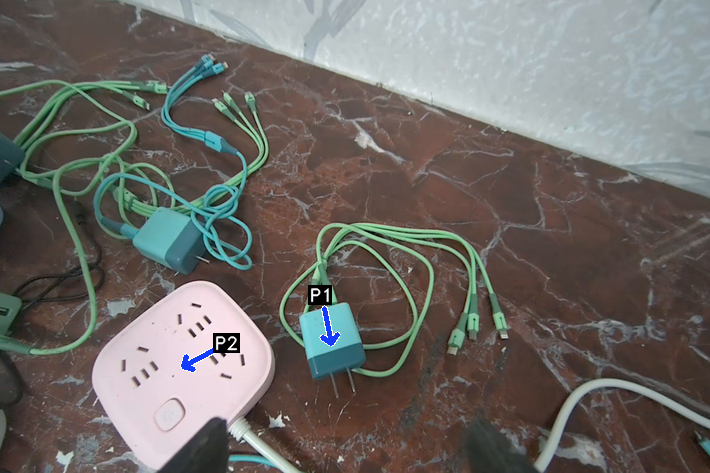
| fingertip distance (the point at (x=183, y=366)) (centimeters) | 15 |
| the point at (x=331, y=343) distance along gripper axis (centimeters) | 11 |
